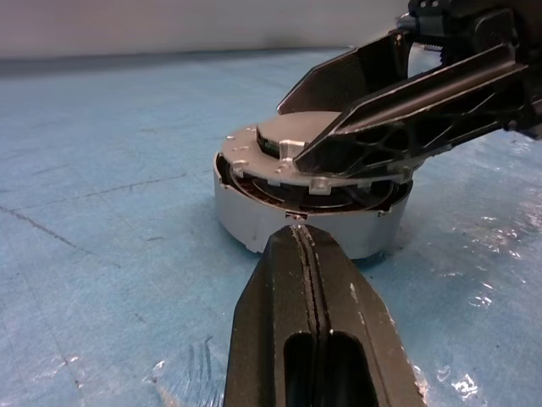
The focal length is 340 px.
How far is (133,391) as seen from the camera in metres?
0.096

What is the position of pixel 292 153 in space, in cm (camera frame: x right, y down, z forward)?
(0.9, -2.1, 13.4)

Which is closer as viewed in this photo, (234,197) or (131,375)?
(131,375)

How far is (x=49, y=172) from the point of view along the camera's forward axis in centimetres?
20.6

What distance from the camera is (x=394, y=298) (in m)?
0.133

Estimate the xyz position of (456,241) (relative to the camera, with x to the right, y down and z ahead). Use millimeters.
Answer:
(95, 18, 168)

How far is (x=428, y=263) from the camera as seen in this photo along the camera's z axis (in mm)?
152

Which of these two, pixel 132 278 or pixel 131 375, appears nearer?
pixel 131 375

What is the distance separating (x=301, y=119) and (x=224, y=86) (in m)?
0.283

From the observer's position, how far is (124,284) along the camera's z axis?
0.431 feet

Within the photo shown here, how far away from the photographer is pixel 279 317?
61 millimetres

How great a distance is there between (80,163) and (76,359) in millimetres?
152

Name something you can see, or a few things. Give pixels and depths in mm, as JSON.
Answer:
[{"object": "motor housing", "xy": [253, 219], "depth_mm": 132}]

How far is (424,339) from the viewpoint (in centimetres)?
11.7

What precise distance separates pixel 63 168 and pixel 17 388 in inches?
5.95

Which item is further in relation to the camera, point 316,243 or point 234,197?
point 234,197

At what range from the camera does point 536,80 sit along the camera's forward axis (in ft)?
0.340

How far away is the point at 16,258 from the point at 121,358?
7.4cm
